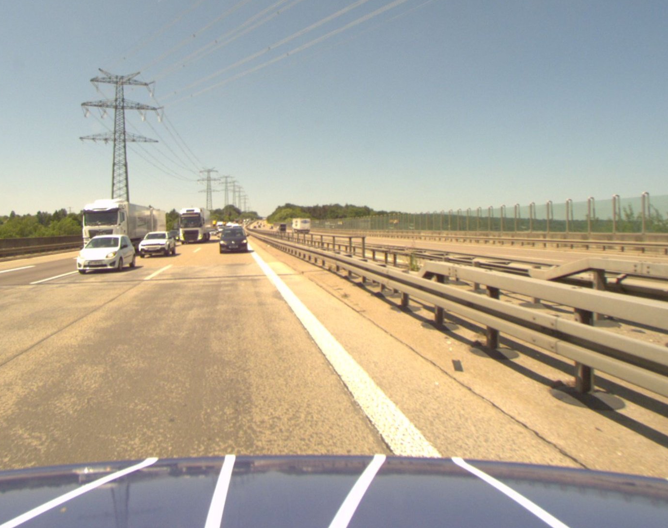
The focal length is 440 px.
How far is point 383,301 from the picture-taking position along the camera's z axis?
9.37 meters

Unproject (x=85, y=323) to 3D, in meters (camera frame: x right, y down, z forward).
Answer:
(-4.56, 1.11, 7.38)

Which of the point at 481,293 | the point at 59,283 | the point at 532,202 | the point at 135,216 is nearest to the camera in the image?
the point at 481,293

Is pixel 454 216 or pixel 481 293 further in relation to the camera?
pixel 454 216

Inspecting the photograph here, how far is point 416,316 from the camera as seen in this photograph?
823cm

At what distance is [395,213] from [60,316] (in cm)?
6630

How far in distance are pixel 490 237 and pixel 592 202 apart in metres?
10.3

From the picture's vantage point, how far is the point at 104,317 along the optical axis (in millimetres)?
7927

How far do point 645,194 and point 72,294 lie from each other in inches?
1282

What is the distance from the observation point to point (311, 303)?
377 inches

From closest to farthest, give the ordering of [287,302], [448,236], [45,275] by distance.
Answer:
1. [287,302]
2. [45,275]
3. [448,236]

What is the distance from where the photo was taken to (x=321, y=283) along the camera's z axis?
39.3 ft

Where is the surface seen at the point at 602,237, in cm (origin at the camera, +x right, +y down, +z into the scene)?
(1693, -196, 3438)

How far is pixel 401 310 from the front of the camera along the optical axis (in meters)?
8.81

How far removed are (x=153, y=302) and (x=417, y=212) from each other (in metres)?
57.5

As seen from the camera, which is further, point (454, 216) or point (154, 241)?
point (454, 216)

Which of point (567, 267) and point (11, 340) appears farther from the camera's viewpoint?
point (567, 267)

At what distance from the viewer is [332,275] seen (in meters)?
13.7

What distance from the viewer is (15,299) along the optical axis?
9795mm

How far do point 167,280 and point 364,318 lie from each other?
8157 millimetres

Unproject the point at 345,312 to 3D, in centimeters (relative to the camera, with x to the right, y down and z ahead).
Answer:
(10, 91, 873)

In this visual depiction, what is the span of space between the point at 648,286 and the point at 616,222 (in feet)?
98.7

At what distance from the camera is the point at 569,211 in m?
37.2
